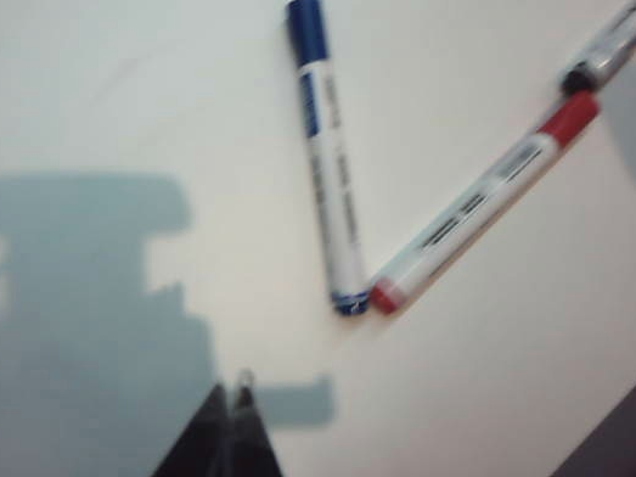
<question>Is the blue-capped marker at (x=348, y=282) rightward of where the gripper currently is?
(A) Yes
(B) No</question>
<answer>A</answer>
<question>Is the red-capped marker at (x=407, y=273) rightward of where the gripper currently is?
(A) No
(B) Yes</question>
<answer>B</answer>
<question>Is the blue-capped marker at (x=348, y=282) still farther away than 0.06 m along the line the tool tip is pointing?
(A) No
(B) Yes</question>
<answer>B</answer>
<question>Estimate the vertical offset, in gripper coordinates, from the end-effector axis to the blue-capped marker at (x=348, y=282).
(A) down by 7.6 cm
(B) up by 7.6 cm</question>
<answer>A</answer>
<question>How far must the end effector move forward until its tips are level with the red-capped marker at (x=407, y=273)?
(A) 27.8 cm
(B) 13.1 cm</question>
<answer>B</answer>
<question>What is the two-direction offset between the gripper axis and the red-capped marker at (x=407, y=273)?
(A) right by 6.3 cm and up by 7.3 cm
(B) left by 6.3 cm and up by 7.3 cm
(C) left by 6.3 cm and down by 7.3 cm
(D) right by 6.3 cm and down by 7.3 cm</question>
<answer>D</answer>
